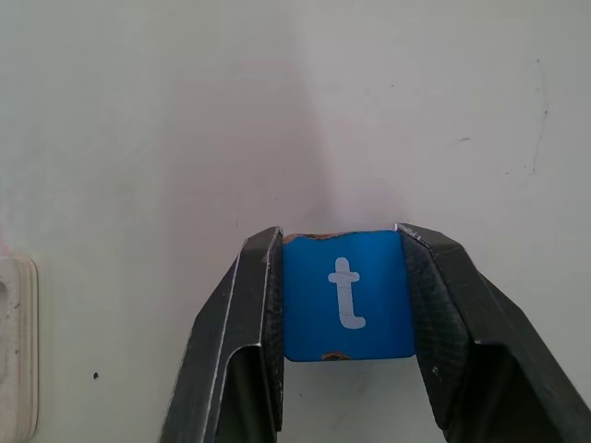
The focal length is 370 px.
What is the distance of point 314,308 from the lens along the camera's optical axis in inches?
3.61

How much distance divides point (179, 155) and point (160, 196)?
0.015m

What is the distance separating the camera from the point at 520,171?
10.5 cm

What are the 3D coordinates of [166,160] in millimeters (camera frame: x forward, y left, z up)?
(124, 43, 21)

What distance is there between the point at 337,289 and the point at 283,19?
0.308 feet

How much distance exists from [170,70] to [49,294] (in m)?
0.088

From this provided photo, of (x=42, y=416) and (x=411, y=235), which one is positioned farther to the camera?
(x=42, y=416)

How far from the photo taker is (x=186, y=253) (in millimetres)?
116

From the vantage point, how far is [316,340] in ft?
0.290

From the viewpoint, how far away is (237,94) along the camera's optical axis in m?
0.124

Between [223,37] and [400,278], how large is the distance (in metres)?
0.101

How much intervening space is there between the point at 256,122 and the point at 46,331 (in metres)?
0.098

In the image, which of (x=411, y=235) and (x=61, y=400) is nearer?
(x=411, y=235)

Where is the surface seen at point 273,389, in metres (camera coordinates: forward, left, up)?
(0.067, 0.003, -0.031)

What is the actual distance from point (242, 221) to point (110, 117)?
0.065 metres

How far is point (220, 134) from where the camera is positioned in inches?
4.82

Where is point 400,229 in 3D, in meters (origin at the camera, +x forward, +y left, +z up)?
(0.099, -0.030, -0.002)

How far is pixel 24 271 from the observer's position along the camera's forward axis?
0.399 ft

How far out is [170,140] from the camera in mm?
125

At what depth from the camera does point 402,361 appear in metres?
0.090
